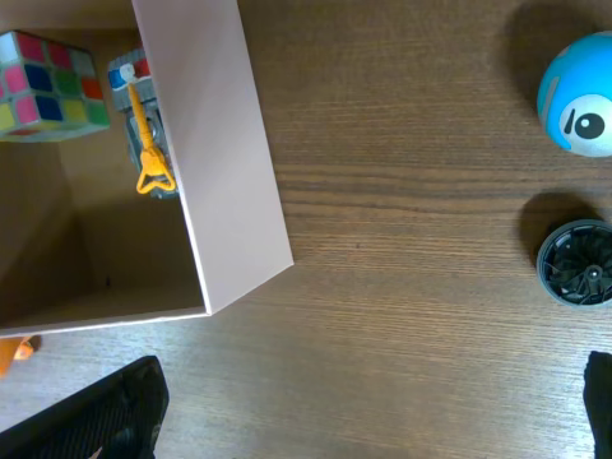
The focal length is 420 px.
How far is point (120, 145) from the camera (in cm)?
32.0
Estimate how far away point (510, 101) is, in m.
0.250
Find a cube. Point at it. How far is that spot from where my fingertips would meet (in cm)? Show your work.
Where the fingertips would meet: at (362, 379), depth ≈ 9.5 cm
Cube: at (28, 77), depth ≈ 25.9 cm
Ahead = object depth - fingertip depth = 25.9 - 9.5 = 16.4 cm
Right of the fingertips ≈ -21.2 cm
Down from the fingertips ≈ -13.0 cm
Straight-line distance = √(ahead² + right² + down²) = √(16.4² + (-21.2)² + (-13.0)²) = 29.8 cm
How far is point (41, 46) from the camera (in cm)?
27.0
